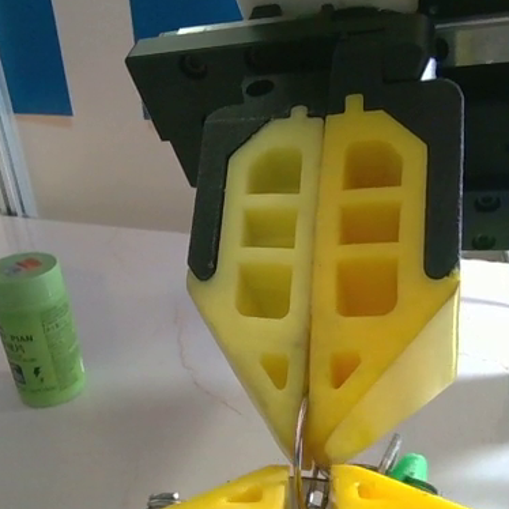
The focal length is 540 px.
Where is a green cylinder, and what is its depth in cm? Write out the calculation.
Pixel: (36, 325)
Edges: (15, 253), (61, 403)
Apparent size = √((61 − 15)² + (403 − 253)²) = 157 px
Physical size ≈ 11.6 cm
Depth = focal length × physical size ÷ apparent size = 540 × 11.6 ÷ 157 = 39.9 cm
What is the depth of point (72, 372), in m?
0.40
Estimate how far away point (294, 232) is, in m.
0.10
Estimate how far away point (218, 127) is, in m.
0.11
